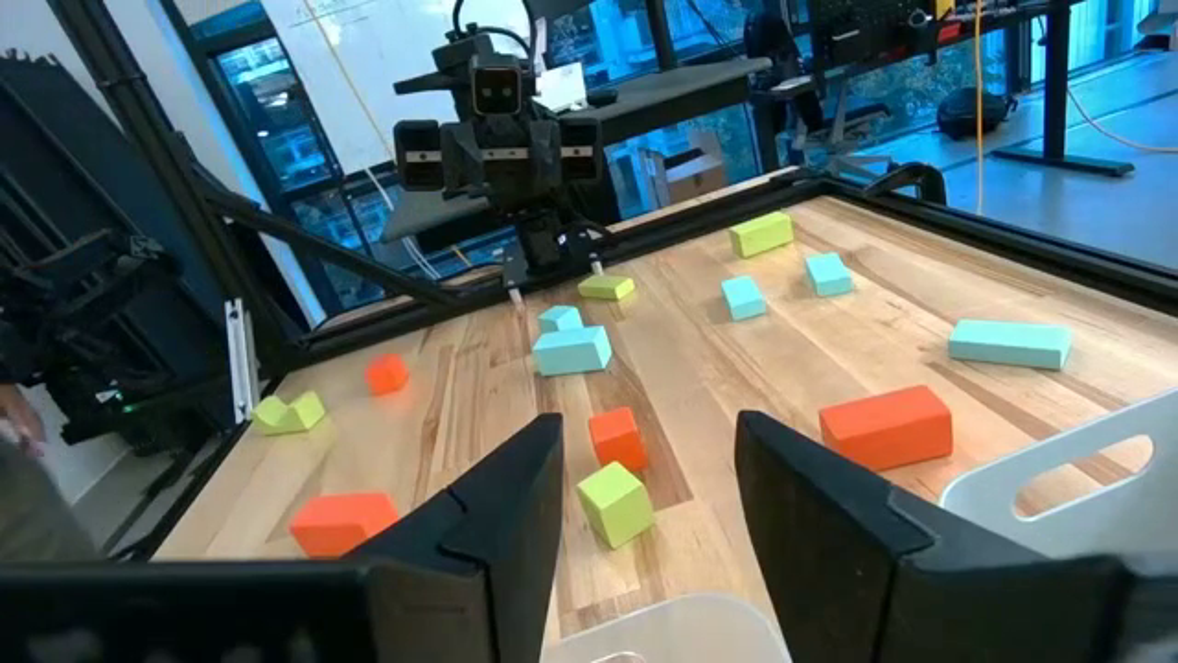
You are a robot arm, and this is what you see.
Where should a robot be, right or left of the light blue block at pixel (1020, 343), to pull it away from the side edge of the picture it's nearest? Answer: Left.
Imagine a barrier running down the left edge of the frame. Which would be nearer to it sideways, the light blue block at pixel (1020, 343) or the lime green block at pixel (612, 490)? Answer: The lime green block.
